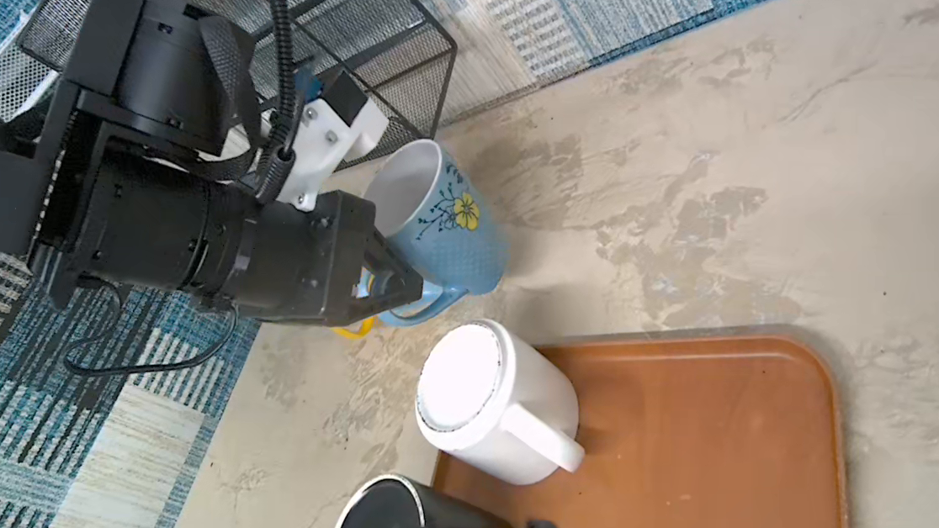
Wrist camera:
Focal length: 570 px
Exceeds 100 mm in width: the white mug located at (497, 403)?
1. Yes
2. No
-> 2. No
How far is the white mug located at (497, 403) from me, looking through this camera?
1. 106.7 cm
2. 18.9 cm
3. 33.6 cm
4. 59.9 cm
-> 3. 33.6 cm
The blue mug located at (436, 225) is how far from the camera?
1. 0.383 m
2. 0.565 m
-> 1. 0.383 m
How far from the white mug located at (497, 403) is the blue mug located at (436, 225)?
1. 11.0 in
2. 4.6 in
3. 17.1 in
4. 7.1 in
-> 2. 4.6 in
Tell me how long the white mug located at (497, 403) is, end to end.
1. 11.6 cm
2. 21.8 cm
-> 1. 11.6 cm
